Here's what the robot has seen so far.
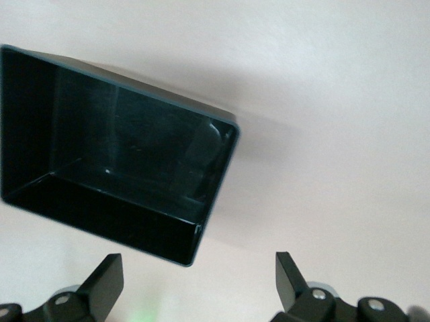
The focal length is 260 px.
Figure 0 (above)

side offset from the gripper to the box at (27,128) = Left: 28.7 centimeters.
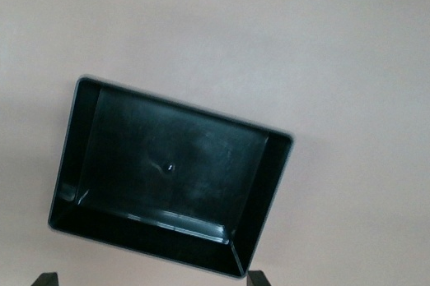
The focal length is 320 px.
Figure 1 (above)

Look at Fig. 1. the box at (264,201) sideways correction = Right: 15.7 centimeters.
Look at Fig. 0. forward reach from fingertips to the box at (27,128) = 26.0 centimeters.
